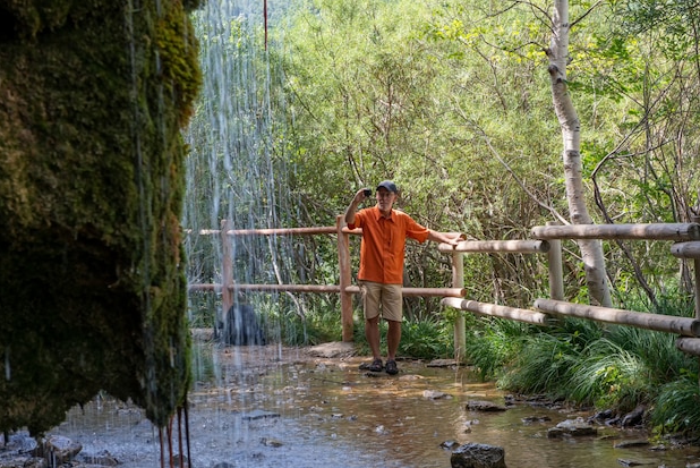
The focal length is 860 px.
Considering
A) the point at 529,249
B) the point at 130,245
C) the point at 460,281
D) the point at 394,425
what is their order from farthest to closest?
the point at 460,281, the point at 529,249, the point at 394,425, the point at 130,245

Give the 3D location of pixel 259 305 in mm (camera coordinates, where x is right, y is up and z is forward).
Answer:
(-1302, -1032, 12492)

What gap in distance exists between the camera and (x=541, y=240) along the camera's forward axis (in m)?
7.18

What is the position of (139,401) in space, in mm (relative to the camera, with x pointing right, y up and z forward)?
(-568, -453, 2334)

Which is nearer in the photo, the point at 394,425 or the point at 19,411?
the point at 19,411

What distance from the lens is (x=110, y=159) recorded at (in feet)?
6.78

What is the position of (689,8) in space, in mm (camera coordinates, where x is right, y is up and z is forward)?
(2615, 1737, 6661)

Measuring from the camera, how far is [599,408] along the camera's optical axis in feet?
19.7

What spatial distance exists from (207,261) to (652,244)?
279 inches

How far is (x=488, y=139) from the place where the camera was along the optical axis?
9.34 m

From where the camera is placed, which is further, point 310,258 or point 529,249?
point 310,258

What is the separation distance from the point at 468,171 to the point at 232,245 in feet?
12.3

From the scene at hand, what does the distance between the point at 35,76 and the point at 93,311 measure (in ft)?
1.98

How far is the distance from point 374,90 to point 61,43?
364 inches

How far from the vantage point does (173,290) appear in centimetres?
233

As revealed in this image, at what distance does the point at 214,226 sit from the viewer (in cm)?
1408

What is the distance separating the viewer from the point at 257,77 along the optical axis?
13087 millimetres

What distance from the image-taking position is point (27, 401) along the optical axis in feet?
7.24

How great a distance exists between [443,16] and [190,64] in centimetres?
793

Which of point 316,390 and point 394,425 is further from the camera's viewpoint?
point 316,390

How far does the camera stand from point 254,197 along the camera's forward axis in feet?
42.3

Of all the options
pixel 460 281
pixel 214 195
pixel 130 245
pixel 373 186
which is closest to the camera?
pixel 130 245

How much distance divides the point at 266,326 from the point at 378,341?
3659mm
